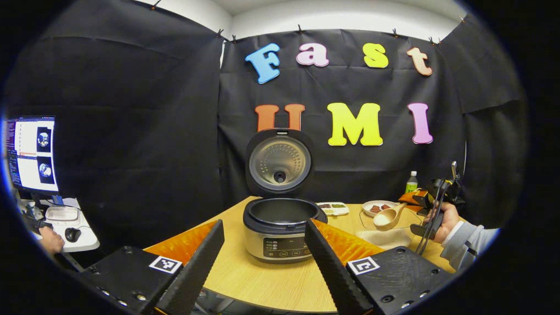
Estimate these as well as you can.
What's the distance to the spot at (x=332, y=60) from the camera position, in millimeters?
Roughly 977 mm from the viewpoint.

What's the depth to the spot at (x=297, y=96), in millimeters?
Depth: 1062 mm.

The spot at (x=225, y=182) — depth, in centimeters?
The camera is 116.1 cm from the spot at (x=225, y=182).

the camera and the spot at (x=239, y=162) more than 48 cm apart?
Yes

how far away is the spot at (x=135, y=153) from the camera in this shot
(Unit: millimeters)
It's 652 mm away.

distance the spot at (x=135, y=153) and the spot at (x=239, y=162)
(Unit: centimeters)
About 66.2 cm.

